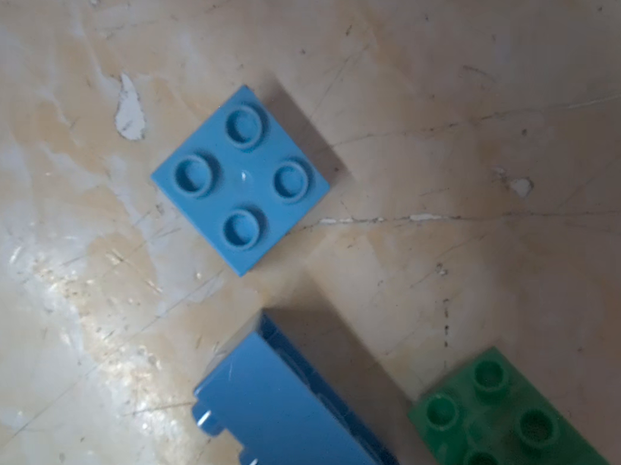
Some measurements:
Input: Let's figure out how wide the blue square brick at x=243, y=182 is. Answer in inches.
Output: 1.2
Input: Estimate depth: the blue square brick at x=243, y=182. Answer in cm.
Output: 9.9
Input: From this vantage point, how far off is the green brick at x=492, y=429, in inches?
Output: 4.1
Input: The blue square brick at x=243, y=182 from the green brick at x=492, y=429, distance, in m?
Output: 0.087
